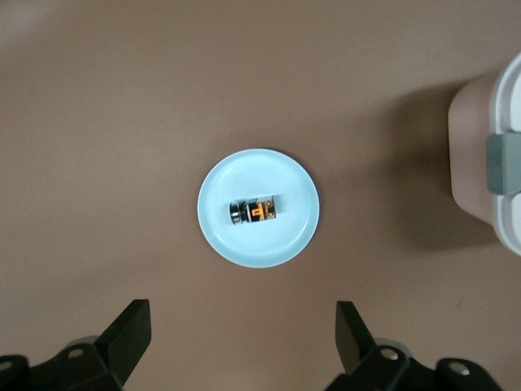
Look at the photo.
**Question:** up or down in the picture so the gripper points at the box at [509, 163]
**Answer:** Up

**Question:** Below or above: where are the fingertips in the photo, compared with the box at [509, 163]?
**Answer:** Below

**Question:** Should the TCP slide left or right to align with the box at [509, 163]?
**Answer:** Right

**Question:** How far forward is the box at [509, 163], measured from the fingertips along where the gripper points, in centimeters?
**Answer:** 16.6 centimetres

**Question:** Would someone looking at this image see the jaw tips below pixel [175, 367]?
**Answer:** No

